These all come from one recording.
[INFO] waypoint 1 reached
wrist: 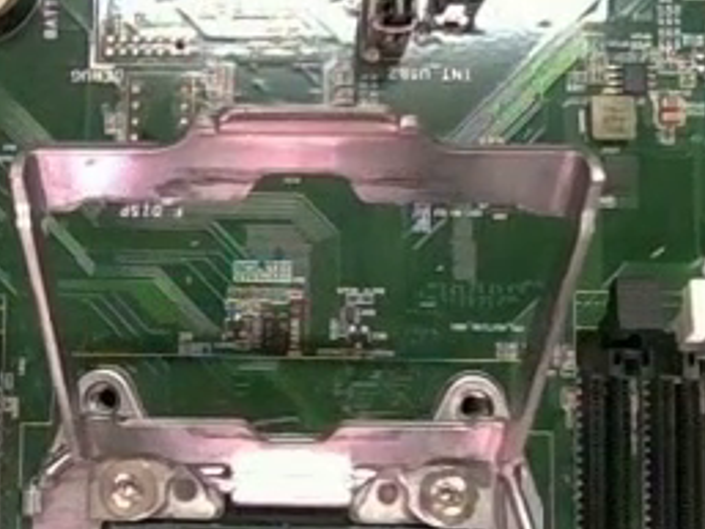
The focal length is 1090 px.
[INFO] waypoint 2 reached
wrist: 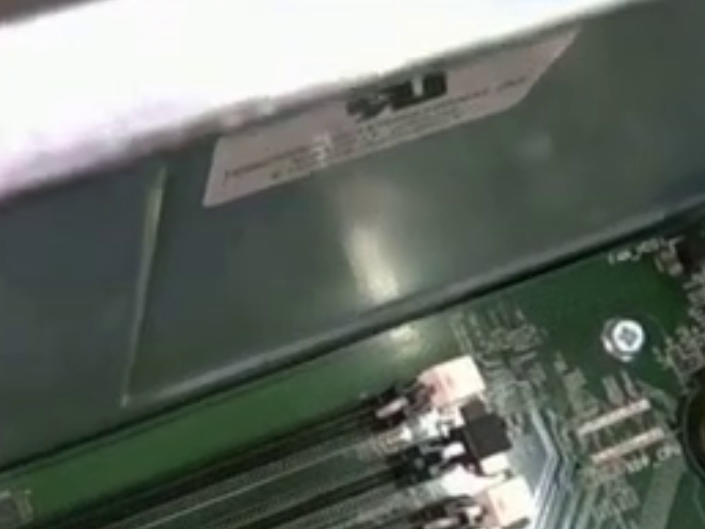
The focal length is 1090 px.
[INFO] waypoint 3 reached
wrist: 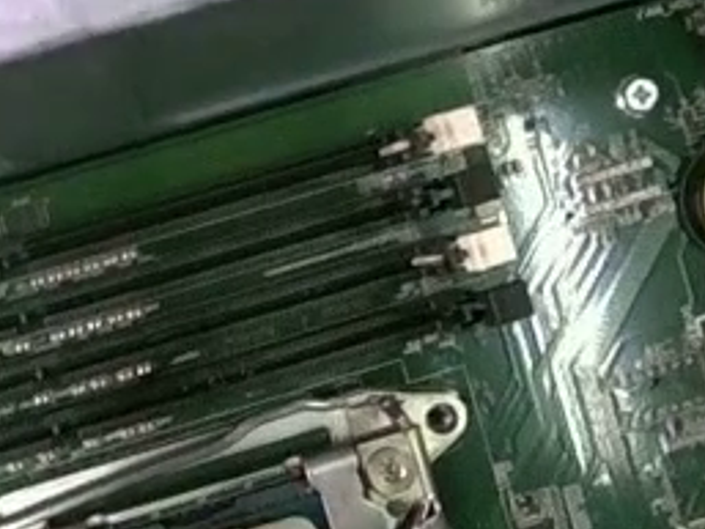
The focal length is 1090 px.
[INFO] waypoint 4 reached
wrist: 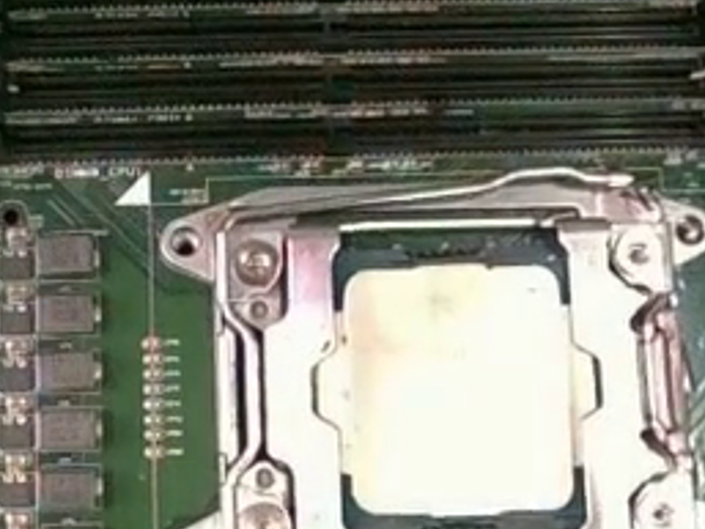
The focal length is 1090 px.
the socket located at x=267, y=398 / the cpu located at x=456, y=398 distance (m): 0.033
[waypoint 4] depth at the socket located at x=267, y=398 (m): 0.194
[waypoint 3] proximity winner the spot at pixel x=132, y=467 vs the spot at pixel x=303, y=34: spot at pixel x=303, y=34
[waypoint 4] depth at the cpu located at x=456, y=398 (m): 0.195
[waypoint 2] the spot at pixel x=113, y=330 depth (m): 0.119
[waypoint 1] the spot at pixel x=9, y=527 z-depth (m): 0.159
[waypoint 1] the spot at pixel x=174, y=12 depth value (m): 0.169
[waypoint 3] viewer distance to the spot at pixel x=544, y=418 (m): 0.209
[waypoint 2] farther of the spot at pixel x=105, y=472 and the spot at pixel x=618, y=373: spot at pixel x=618, y=373
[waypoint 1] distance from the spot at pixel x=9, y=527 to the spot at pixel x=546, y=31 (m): 0.113
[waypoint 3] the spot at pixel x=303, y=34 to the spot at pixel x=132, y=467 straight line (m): 0.089
